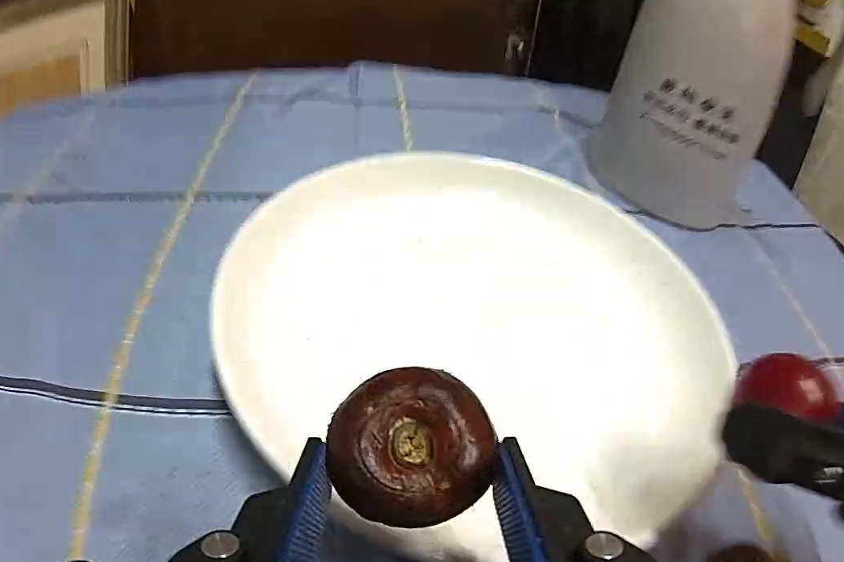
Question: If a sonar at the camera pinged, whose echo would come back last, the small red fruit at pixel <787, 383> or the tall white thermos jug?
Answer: the tall white thermos jug

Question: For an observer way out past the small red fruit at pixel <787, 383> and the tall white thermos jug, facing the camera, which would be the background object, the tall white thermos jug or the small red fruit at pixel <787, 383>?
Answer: the small red fruit

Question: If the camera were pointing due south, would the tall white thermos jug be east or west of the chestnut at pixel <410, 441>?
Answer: west

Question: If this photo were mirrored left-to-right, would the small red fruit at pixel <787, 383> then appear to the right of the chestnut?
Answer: no

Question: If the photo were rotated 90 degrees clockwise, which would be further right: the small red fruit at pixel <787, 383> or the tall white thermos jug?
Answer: the tall white thermos jug

